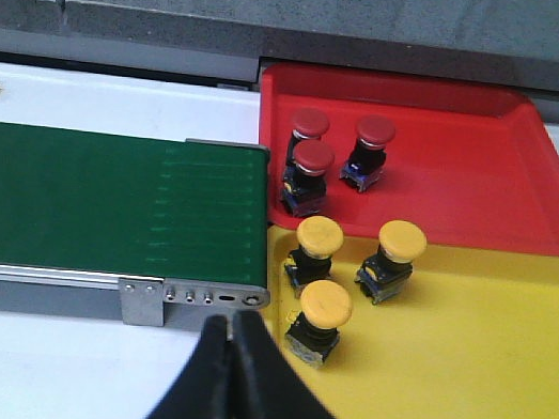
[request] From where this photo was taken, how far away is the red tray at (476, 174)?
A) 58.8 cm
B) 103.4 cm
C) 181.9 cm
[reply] A) 58.8 cm
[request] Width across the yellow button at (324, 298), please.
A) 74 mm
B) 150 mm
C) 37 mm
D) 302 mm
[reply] C) 37 mm
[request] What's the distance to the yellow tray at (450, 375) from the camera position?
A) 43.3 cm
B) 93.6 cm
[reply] A) 43.3 cm
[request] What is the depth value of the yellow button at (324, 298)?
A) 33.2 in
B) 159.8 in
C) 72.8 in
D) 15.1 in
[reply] D) 15.1 in
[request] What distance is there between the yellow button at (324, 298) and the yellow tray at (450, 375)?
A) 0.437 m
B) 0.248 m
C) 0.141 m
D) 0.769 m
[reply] C) 0.141 m
